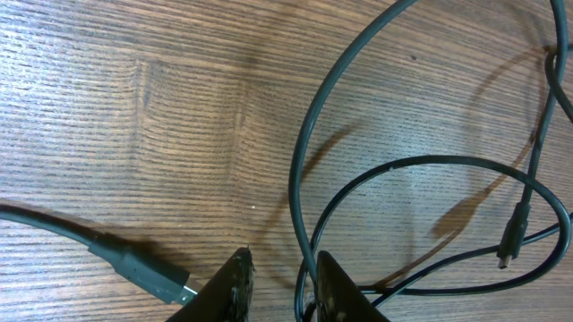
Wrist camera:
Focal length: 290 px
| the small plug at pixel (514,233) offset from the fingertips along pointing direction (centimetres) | 6 |
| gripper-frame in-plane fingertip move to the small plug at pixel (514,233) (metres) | right by 0.13, down by 0.04 |
